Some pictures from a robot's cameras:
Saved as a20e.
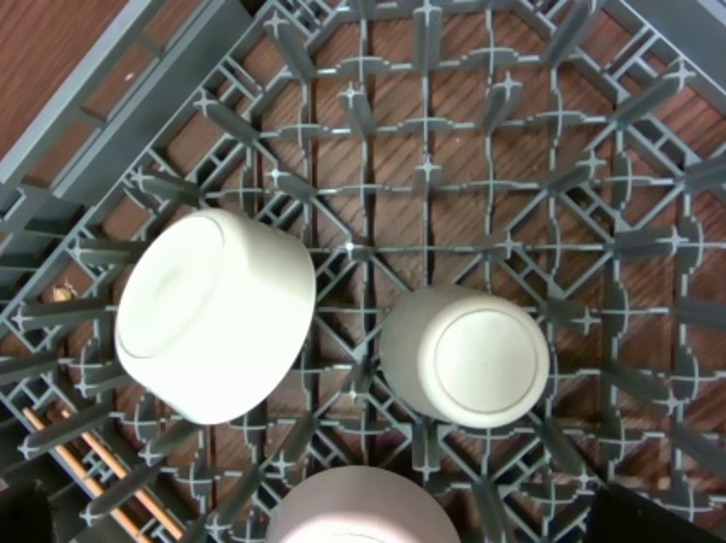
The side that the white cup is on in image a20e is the left.
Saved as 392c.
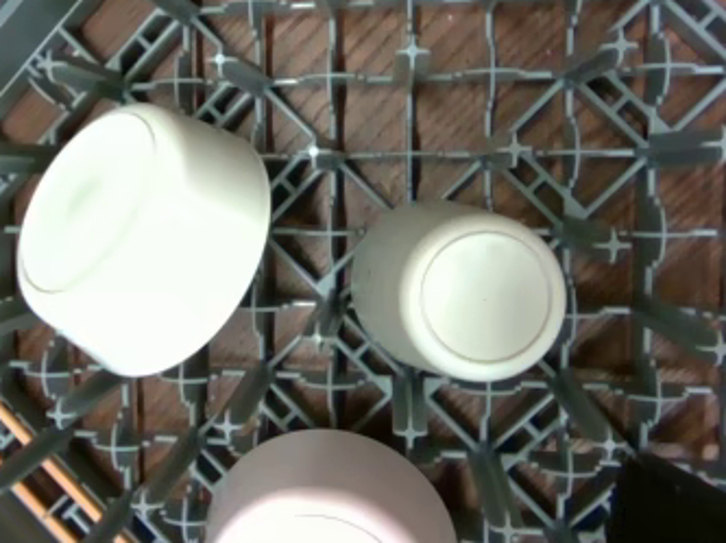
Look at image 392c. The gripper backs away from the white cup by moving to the right.
